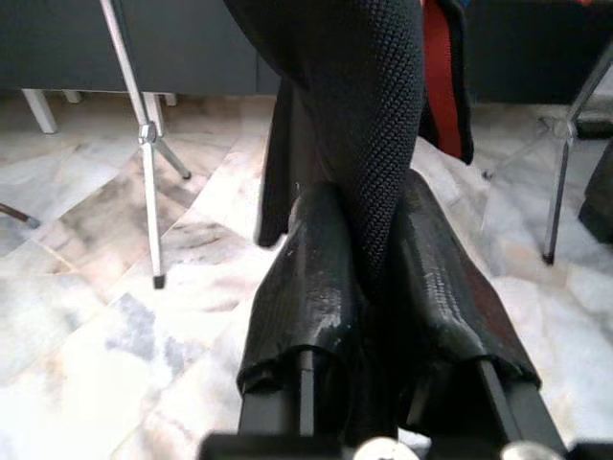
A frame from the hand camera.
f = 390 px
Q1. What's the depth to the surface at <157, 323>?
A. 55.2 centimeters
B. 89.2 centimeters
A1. B.

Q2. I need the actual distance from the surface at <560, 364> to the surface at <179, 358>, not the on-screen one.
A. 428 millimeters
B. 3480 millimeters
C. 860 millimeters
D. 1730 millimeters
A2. C.

